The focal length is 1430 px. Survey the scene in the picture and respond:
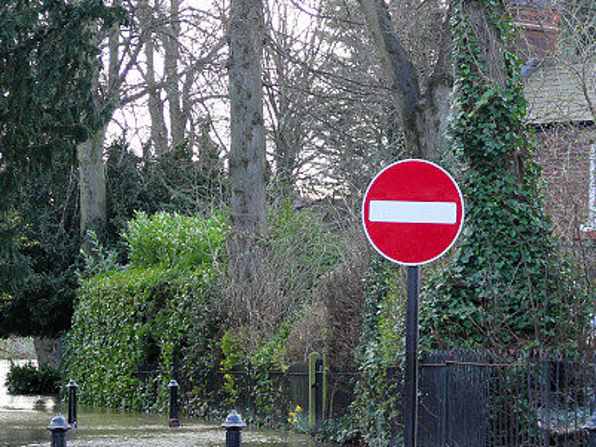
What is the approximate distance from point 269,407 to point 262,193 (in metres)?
5.40

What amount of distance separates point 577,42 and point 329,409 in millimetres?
8575

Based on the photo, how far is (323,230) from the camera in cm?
3107

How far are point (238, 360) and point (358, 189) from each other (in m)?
9.22

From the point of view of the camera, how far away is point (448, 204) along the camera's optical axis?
11.3 m

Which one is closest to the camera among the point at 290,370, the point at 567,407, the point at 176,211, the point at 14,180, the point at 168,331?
the point at 567,407

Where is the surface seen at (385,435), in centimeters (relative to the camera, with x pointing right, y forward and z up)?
(114, 1857, -278)

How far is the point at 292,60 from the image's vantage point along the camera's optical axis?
71.4 feet

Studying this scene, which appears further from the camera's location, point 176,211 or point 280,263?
point 176,211

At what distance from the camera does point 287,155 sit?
4218 cm

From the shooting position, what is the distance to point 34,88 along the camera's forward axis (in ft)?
67.5

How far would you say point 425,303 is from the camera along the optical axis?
17348 millimetres

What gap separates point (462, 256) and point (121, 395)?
18646mm

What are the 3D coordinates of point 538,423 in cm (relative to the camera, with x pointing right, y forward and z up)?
(266, 1557, -222)

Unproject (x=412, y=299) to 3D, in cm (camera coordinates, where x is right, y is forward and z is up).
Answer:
(92, 1142, -61)

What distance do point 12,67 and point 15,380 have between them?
1000 inches

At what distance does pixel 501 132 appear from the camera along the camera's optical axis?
17.4m

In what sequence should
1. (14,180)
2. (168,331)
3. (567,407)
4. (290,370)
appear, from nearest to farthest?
(567,407)
(14,180)
(290,370)
(168,331)

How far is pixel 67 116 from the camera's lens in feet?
70.4

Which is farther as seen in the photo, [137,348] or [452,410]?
[137,348]

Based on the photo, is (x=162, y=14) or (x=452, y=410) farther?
(x=162, y=14)

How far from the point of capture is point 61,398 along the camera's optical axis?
41.6 metres

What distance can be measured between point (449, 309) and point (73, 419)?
449 inches
